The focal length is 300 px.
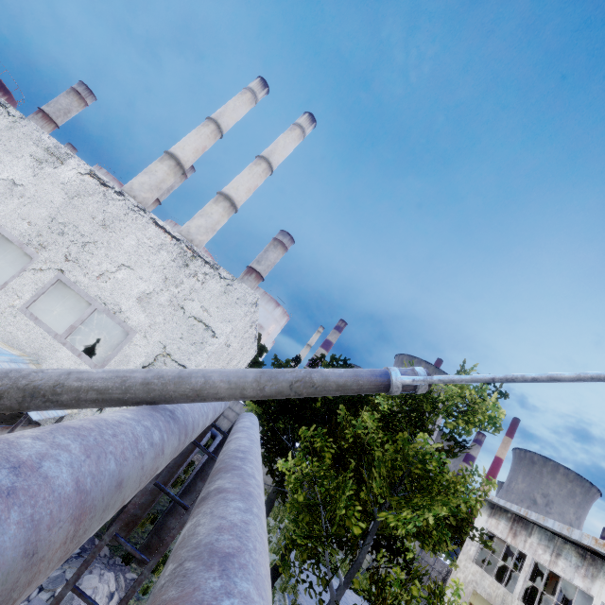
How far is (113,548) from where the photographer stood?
28.7 ft

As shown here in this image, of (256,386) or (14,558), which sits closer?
(14,558)

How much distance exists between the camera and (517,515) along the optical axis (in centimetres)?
2228

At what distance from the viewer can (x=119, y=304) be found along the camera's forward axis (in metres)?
8.12

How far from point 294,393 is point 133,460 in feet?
4.68

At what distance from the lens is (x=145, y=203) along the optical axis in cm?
2992

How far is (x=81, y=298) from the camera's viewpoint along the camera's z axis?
59.4 feet

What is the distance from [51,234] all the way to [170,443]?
8.81 meters

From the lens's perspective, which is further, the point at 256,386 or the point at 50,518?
the point at 256,386

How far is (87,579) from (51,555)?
878cm

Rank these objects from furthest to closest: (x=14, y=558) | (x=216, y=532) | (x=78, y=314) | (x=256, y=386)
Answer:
(x=78, y=314)
(x=256, y=386)
(x=216, y=532)
(x=14, y=558)

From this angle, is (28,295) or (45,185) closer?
(28,295)

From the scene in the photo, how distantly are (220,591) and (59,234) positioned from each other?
1006 centimetres

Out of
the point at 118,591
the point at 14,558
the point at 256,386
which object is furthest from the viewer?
the point at 118,591

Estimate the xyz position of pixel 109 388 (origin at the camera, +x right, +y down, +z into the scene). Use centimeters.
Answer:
(-163, 73, 254)

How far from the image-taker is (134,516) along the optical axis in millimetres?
7371

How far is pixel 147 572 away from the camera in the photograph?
228 inches

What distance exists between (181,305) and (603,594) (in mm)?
25383

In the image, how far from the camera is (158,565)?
29.3ft

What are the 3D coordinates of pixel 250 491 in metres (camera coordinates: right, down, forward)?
(-0.41, 1.46, 2.35)

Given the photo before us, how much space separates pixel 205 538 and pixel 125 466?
0.56 meters

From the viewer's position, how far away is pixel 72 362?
7.61 m

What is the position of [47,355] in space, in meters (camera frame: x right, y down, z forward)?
(-6.37, 1.34, 7.56)
